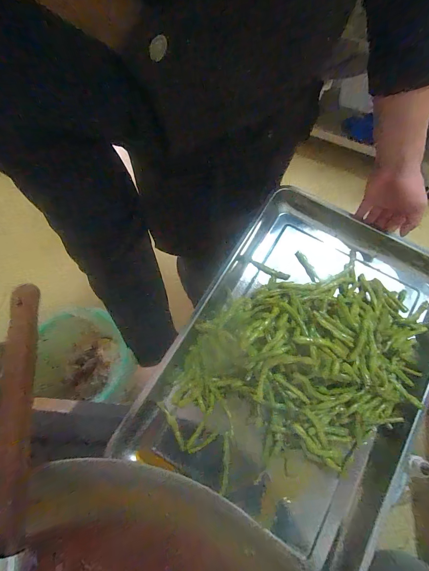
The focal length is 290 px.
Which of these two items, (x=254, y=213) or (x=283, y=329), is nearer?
(x=283, y=329)

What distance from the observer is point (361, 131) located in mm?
441

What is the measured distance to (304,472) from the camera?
1.429 ft

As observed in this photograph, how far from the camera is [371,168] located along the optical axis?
464 mm

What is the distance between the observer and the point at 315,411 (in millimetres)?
425

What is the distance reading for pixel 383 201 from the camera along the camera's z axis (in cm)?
51.9

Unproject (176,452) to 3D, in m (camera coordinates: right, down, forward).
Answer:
(-0.060, 0.266, 0.454)

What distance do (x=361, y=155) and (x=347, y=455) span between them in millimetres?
476

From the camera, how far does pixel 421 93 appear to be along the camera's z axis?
0.379m

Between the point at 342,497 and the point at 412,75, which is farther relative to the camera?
the point at 342,497

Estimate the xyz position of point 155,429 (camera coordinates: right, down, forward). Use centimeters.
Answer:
(-9.4, 23.5, 46.6)

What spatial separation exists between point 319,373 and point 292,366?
40 mm

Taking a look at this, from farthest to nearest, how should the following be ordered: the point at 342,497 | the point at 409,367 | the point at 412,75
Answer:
the point at 409,367
the point at 342,497
the point at 412,75

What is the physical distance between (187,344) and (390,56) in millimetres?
502

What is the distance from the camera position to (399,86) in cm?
38.6

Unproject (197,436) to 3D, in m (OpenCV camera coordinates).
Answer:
(-0.026, 0.246, 0.464)

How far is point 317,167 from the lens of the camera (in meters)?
0.514

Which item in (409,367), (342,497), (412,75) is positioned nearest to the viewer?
(412,75)

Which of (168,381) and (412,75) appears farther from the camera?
(168,381)

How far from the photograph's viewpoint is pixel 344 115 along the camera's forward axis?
1.460ft

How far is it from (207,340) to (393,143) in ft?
1.375

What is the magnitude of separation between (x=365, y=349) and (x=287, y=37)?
1.539 feet

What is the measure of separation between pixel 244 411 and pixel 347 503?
194 millimetres
